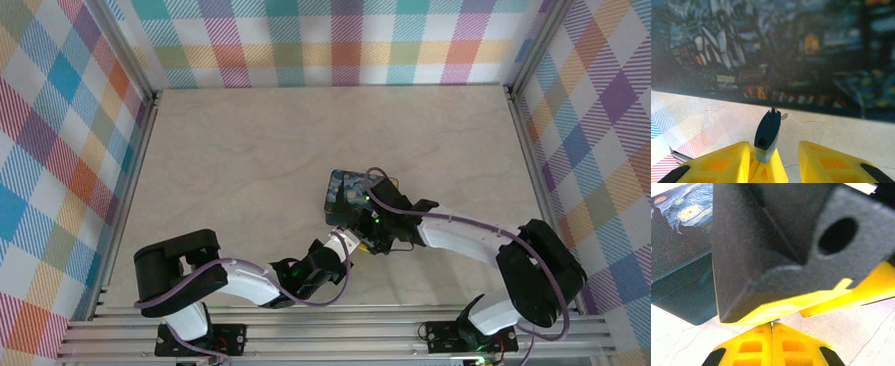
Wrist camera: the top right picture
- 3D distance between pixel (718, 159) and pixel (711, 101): 15.6 cm
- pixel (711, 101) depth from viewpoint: 21.3 cm
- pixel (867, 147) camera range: 10.9 cm
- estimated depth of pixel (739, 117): 18.9 cm
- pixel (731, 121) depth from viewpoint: 20.5 cm
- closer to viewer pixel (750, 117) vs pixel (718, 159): pixel (718, 159)
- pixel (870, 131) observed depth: 10.2 cm
